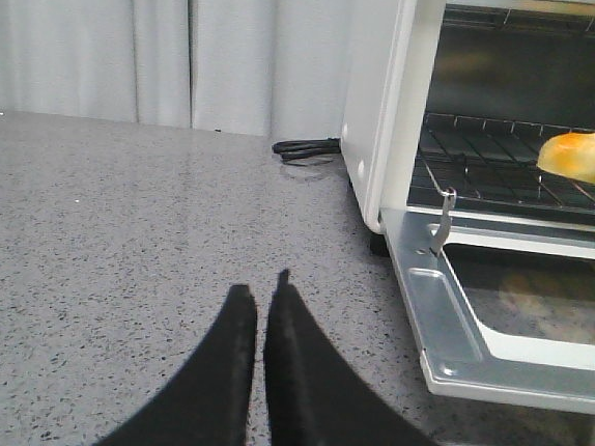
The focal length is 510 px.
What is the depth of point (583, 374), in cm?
20.3
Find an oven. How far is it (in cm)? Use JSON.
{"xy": [474, 46], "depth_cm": 49.9}
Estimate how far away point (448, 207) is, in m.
0.32
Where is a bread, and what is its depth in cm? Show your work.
Position in the image: (568, 152)
Endpoints: (565, 134), (565, 176)
Apparent span = 176 - 134 = 42 px
Physical span ~ 2.8 cm
Depth = focal length * physical span / apparent span = 510 * 2.8 / 42 = 34.0 cm
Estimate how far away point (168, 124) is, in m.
0.67
